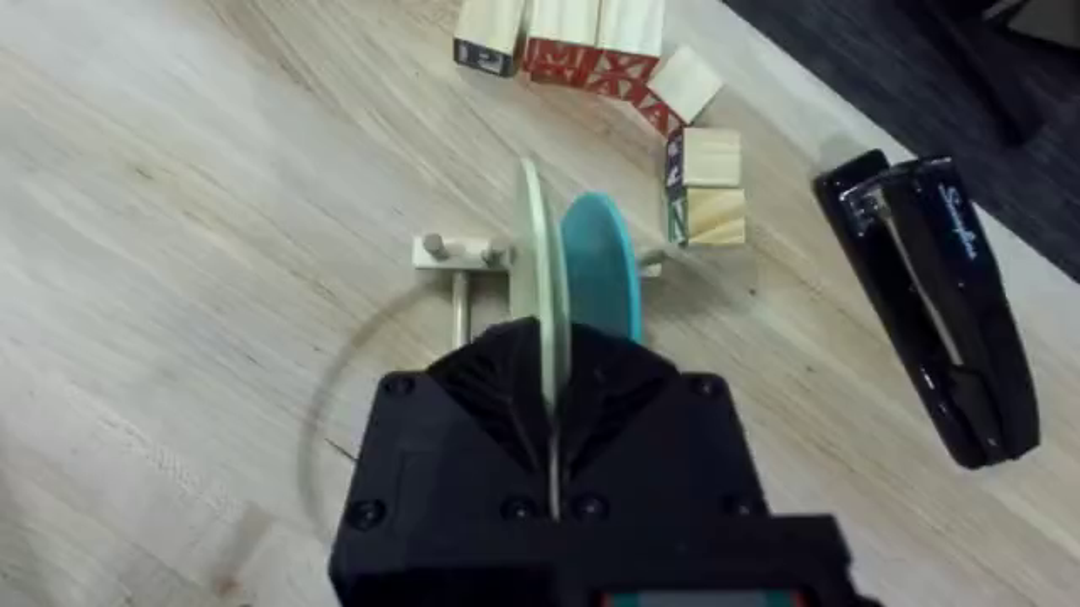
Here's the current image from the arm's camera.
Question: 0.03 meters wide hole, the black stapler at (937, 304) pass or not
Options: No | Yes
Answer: No

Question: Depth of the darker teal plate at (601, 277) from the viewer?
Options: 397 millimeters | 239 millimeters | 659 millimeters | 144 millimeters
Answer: 239 millimeters

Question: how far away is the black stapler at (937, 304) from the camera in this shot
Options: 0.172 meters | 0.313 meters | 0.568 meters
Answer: 0.313 meters

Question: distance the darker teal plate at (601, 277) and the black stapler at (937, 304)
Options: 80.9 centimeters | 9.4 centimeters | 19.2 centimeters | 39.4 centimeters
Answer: 19.2 centimeters

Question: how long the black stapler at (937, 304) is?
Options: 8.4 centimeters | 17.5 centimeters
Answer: 17.5 centimeters

